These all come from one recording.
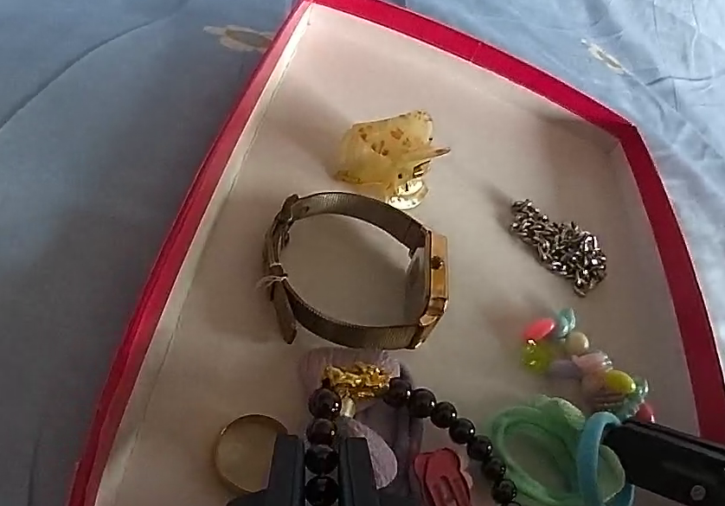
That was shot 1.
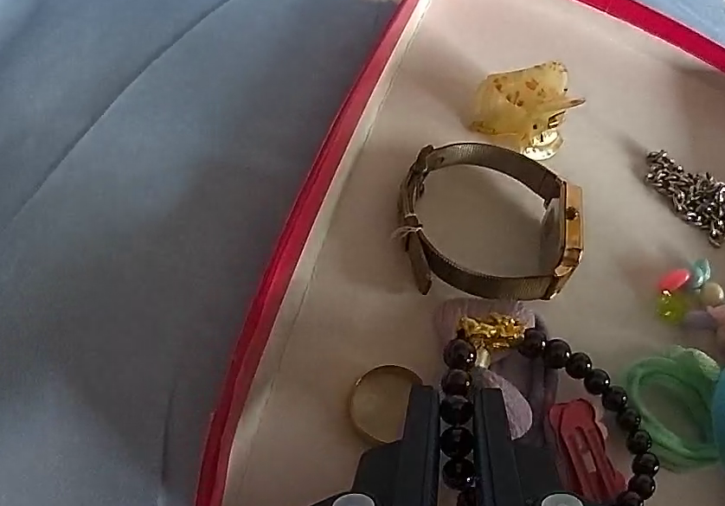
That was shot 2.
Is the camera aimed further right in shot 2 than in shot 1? no
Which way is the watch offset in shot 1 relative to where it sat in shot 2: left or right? left
